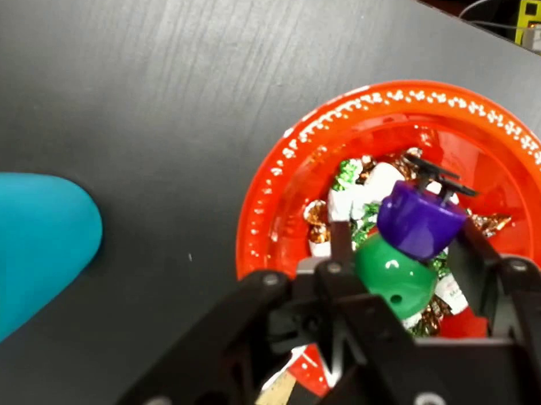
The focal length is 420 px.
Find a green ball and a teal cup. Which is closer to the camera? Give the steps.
Green ball: pixel (396, 277), depth ≈ 14.9 cm
Teal cup: pixel (26, 220), depth ≈ 17.4 cm
Compare the depths: 14.9 < 17.4
Closer: green ball
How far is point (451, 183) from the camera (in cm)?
15.3
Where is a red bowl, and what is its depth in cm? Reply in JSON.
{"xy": [391, 117], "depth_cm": 21.1}
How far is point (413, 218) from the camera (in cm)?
14.6
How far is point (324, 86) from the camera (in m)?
0.251
